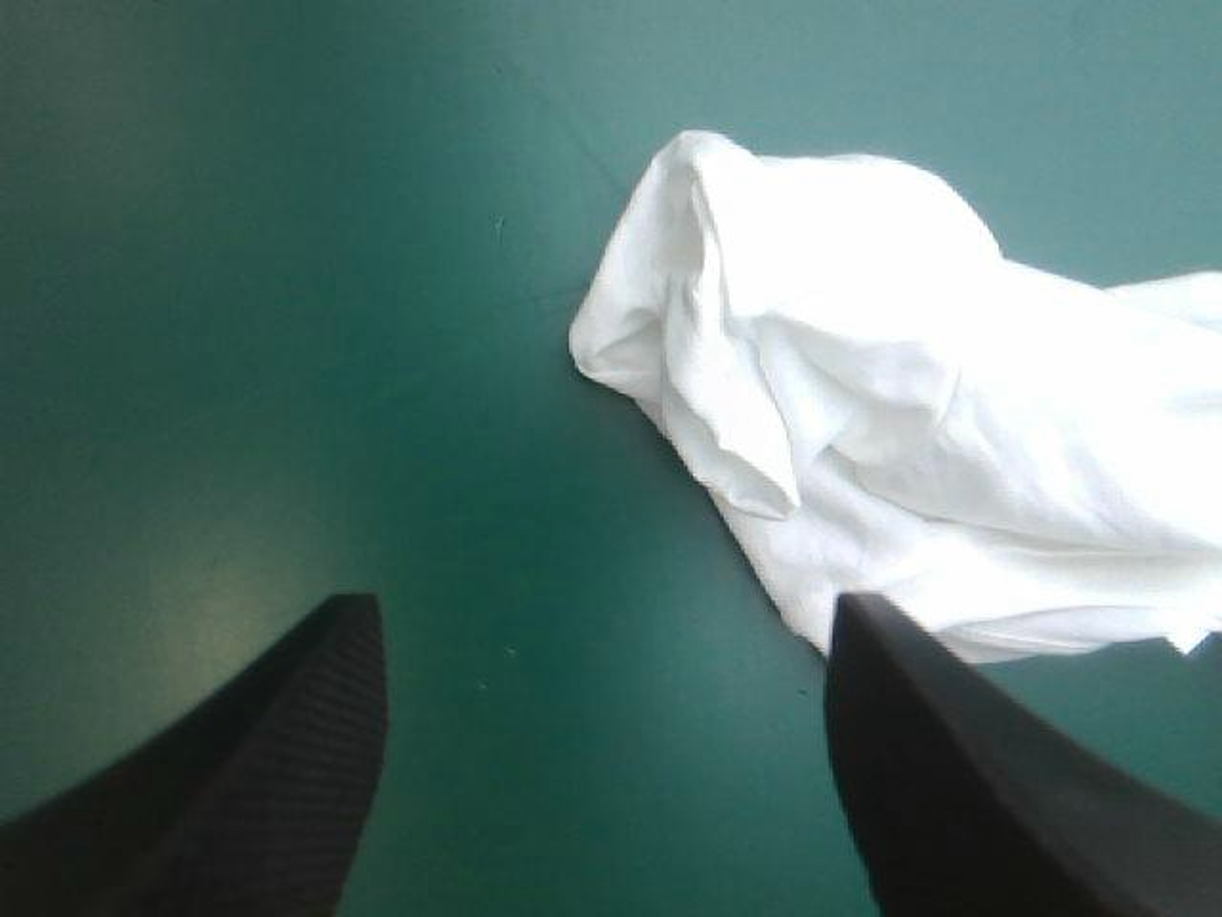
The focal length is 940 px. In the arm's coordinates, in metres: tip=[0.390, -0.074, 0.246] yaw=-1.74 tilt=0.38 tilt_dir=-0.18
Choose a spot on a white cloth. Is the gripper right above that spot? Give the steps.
White cloth: at (919, 419)
Spot straight below the gripper: (609, 527)
Error right in the picture ≈ 0.086 m
Error up in the picture ≈ 0.030 m
Picture right, in the arm's axes = (cos(yaw), sin(yaw)) = (cos(-1.74), sin(-1.74)) = (-0.168, -0.986)
Picture up, in the arm's axes = (-sin(yaw), cos(yaw)) = (0.986, -0.168)
Move = error right × picture right + error up × picture up = 0.086 × (-0.168, -0.986) + 0.030 × (0.986, -0.168) = (0.015, -0.090) m
Target = tip + move = (0.390, -0.074) + (0.015, -0.090) = (0.405, -0.164) m
Distance to move = √(0.015² + (-0.090)²) = 0.091 m
Lined up (within 0.02 m)? 0.091 ≥ 0.02, so no
